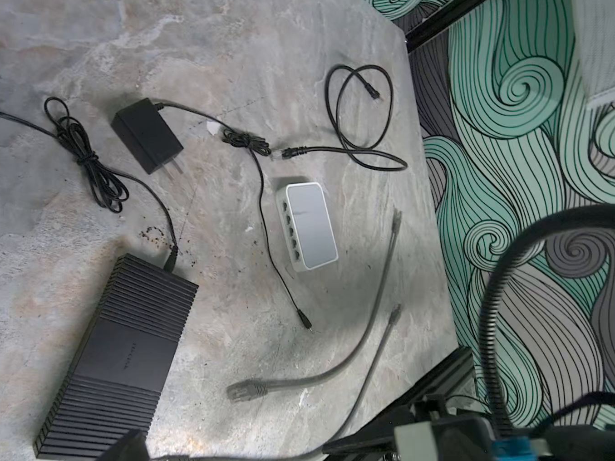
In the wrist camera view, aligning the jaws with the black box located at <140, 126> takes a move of 0.13 meters to the left and 0.07 meters up.
